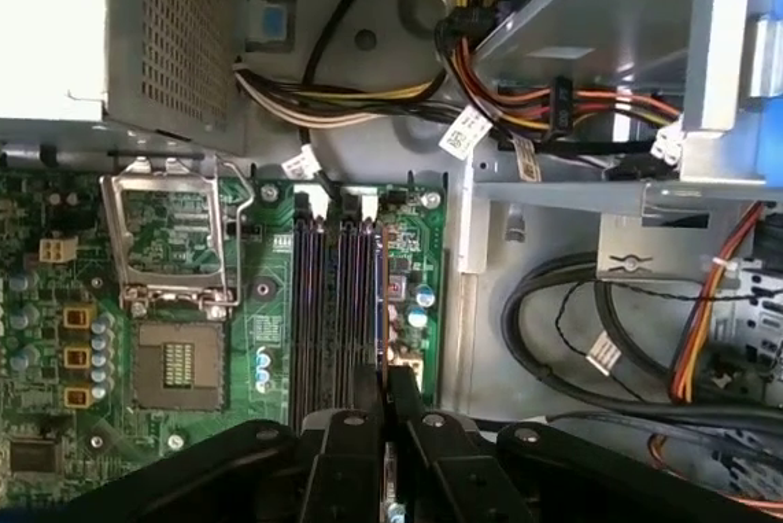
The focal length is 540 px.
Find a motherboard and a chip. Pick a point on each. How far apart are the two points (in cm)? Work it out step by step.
Motherboard: at (117, 320), depth ≈ 24.5 cm
Chip: at (29, 455), depth ≈ 24.9 cm
Offset across the image ≈ 7.7 cm
Depth offset = 24.9 - 24.5 = 0.4 cm
Distance = √(offset across the image² + depth offset²) = √(7.7² + 0.4²) = 7.7 cm
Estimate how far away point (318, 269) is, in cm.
24.0
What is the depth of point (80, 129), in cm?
11.7
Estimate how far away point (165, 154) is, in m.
0.207
